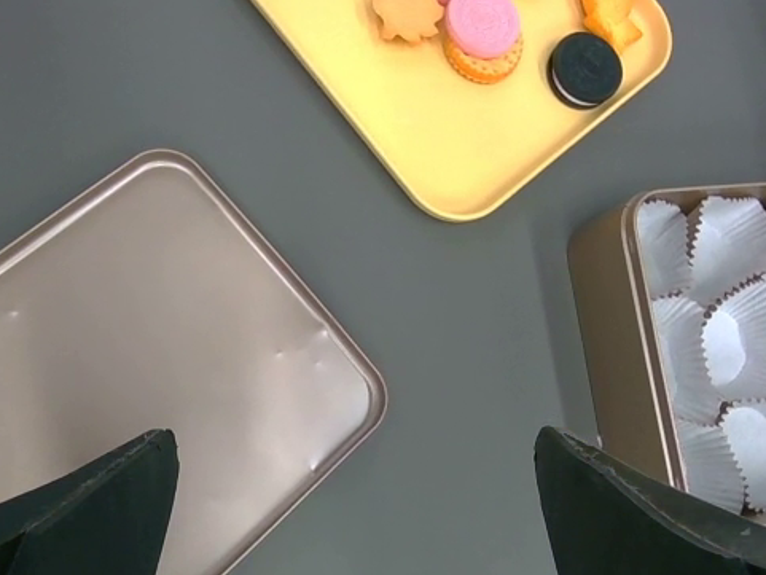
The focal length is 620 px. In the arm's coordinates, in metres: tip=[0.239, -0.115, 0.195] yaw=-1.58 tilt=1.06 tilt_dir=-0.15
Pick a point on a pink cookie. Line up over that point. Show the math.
Pink cookie: at (481, 16)
Where the gripper would land: (276, 458)
Error right in the picture ≈ 0.111 m
Error up in the picture ≈ 0.251 m
Picture right, in the arm's axes = (cos(yaw), sin(yaw)) = (cos(-1.58), sin(-1.58)) = (-0.009, -1.000)
Picture up, in the arm's axes = (-sin(yaw), cos(yaw)) = (1.000, -0.009)
Move = error right × picture right + error up × picture up = 0.111 × (-0.009, -1.000) + 0.251 × (1.000, -0.009) = (0.250, -0.113) m
New position = tip + move = (0.239, -0.115) + (0.250, -0.113) = (0.489, -0.228) m
Length of the move = √(0.250² + (-0.113)²) = 0.274 m
Lined up already (within 0.02 m)? 0.274 ≥ 0.02, so no
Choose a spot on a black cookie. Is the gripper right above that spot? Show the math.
Black cookie: at (585, 64)
Where the gripper would land: (276, 458)
Error right in the picture ≈ 0.181 m
Error up in the picture ≈ 0.236 m
Picture right, in the arm's axes = (cos(yaw), sin(yaw)) = (cos(-1.58), sin(-1.58)) = (-0.009, -1.000)
Picture up, in the arm's axes = (-sin(yaw), cos(yaw)) = (1.000, -0.009)
Move = error right × picture right + error up × picture up = 0.181 × (-0.009, -1.000) + 0.236 × (1.000, -0.009) = (0.234, -0.183) m
New position = tip + move = (0.239, -0.115) + (0.234, -0.183) = (0.473, -0.298) m
Length of the move = √(0.234² + (-0.183)²) = 0.297 m
Lined up (within 0.02 m)? 0.297 ≥ 0.02, so no
